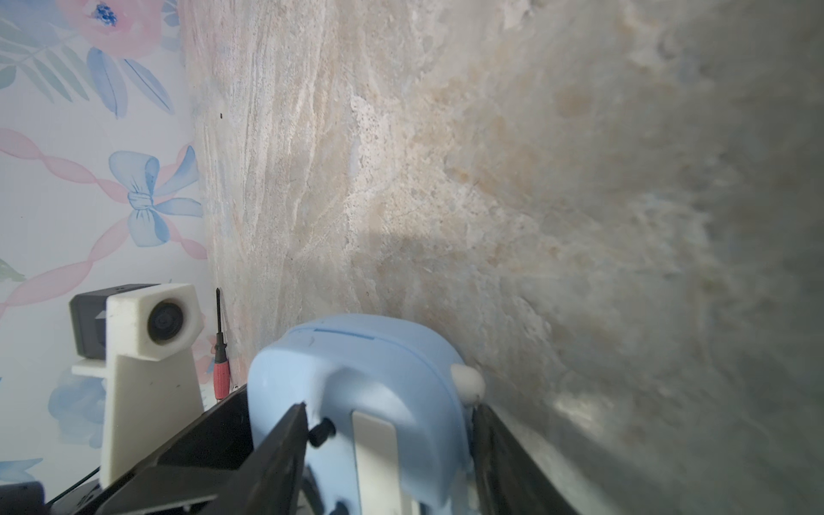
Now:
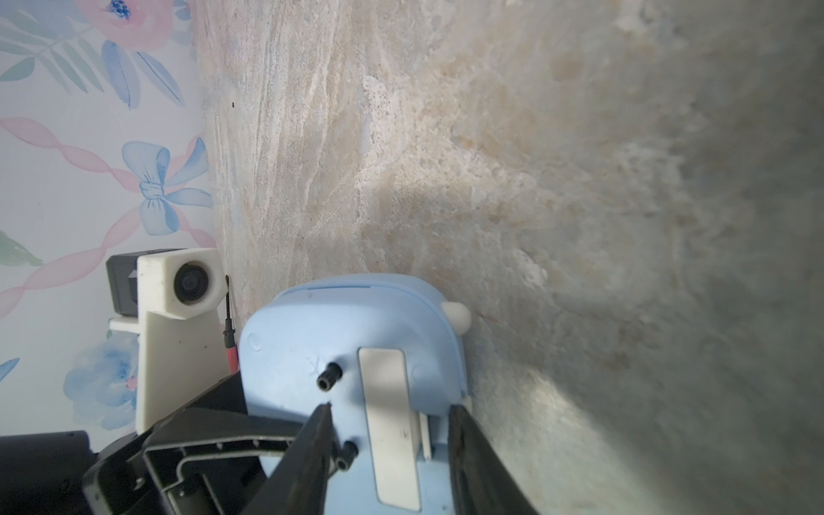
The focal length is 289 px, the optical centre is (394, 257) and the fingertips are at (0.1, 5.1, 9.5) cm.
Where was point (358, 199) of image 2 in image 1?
[347, 225]
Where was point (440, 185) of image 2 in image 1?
[433, 219]
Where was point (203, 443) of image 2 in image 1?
[168, 507]
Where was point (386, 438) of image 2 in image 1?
[377, 508]
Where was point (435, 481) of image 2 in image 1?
out of view
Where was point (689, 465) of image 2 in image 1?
out of view
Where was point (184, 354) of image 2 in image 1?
[155, 396]
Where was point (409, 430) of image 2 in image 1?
[400, 511]
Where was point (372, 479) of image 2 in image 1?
out of view
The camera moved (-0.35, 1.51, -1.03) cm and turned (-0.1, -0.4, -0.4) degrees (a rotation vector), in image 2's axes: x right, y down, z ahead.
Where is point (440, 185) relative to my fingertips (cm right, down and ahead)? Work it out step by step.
Match in image 1: (433, 219)
Lens distortion: small, but non-square pixels can throw off triangulation
Depth ≈ 12.8 cm
Right of the camera ≈ 2.1 cm
Down from the camera ≈ -3.0 cm
Offset = (right, down, depth) − fingertips = (2.1, -3.0, 12.8) − (0.1, 5.1, 9.5) = (2.0, -8.1, 3.3) cm
Between the fingers? no
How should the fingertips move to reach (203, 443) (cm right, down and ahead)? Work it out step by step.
Match in image 1: (168, 507)
Lens distortion: small
Without the rotation = (168, 507) rotated by (0.1, 0.4, 0.4) degrees = (170, 503)
Disparity in y = 503 − 443 = 60 px
Pixels from centre = 503 − 257 = 246 px
Depth = (focal length × move down − pixels from centre × move ahead) ÷ disparity = (289 × 1.51 − 246 × (-1.03)) ÷ 60 = (436.39 − (-253.38)) ÷ 60 = 689.77 ÷ 60 = 11.5 cm
Right of the camera ≈ -7.6 cm
Down from the camera ≈ 6.9 cm
Offset = (right, down, depth) − fingertips = (-7.6, 6.9, 11.5) − (0.1, 5.1, 9.5) = (-7.7, 1.8, 2.0) cm
Between the fingers? no
